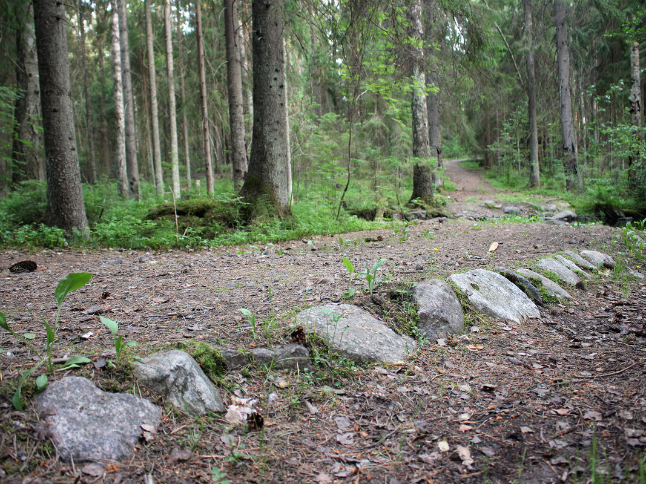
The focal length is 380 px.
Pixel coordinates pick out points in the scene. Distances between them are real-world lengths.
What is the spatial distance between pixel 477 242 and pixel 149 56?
13.3 metres

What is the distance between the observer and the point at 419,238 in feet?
21.0

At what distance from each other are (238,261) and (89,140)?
2061 centimetres

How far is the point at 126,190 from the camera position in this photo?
13.0 m

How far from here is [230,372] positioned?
2148 mm

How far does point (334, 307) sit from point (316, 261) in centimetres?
186

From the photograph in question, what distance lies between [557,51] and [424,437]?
21386 mm

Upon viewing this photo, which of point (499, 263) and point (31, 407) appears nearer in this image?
point (31, 407)

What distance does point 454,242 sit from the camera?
571cm

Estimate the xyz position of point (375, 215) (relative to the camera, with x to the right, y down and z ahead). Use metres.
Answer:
(1.43, -0.73, 10.36)

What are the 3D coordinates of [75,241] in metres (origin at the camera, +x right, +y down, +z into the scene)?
(-3.82, -0.01, 5.90)

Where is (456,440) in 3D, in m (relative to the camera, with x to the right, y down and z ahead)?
(0.62, 0.93, 1.78)

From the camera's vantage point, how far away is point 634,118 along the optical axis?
13793 millimetres

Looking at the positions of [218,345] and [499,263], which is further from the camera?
[499,263]

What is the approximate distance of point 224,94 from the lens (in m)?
16.1

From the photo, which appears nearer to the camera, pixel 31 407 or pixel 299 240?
pixel 31 407

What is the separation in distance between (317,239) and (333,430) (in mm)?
4721

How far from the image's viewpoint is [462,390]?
2182mm

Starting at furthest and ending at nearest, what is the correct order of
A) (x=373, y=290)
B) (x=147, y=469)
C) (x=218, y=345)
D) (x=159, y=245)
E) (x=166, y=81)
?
(x=166, y=81), (x=159, y=245), (x=373, y=290), (x=218, y=345), (x=147, y=469)

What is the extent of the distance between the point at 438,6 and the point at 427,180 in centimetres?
511

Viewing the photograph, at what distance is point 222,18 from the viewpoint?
1563 cm

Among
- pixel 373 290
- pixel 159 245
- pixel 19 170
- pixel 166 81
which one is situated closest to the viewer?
pixel 373 290

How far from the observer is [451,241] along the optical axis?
589cm
